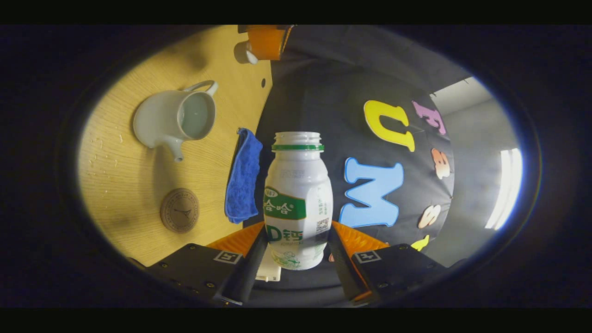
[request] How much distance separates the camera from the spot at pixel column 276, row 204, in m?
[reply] 0.108 m
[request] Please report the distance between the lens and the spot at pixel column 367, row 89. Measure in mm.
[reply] 587 mm
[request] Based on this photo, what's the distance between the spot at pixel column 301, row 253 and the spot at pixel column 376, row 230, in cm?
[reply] 53.2 cm
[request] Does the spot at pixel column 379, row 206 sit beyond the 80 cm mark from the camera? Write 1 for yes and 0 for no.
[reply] 0
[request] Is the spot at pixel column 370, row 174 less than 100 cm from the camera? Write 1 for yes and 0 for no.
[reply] 1
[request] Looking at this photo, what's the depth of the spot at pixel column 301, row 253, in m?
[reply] 0.119 m
